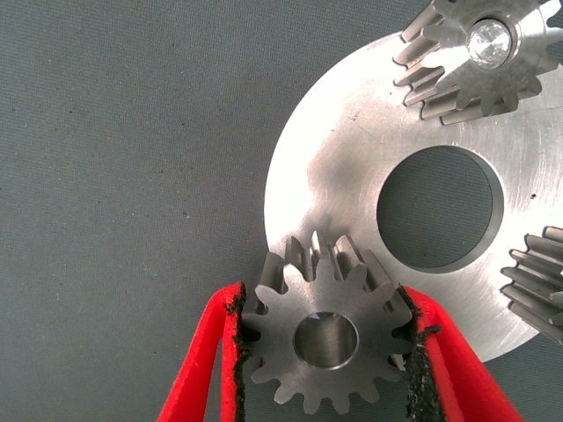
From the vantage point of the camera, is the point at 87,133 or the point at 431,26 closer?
the point at 431,26

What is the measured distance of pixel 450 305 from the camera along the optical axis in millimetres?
140

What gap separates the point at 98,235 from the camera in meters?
0.138

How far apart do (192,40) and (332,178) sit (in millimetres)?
74

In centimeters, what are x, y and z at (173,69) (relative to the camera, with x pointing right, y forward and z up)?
(-4.3, 12.9, 5.5)

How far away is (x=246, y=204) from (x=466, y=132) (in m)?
0.089

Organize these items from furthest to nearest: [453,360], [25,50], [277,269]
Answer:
[25,50], [277,269], [453,360]

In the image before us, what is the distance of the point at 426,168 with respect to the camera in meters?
0.134

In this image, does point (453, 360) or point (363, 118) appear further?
point (363, 118)

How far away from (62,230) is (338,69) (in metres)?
0.126

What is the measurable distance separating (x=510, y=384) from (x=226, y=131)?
6.50 inches

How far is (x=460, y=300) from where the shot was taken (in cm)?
14.0

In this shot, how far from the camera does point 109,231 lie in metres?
0.138

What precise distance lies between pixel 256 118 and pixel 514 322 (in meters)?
0.134

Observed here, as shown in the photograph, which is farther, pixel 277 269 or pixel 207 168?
pixel 207 168

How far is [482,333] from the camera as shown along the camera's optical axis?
0.142 metres

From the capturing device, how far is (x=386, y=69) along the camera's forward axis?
0.409ft

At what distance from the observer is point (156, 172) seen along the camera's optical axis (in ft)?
0.442

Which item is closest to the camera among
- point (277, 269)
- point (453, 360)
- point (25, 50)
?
point (453, 360)

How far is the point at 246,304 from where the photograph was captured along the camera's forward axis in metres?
0.086

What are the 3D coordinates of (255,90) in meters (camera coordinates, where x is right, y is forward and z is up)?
(-0.012, 0.130, 0.047)

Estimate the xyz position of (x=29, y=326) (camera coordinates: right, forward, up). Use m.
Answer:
(-0.109, 0.143, -0.048)
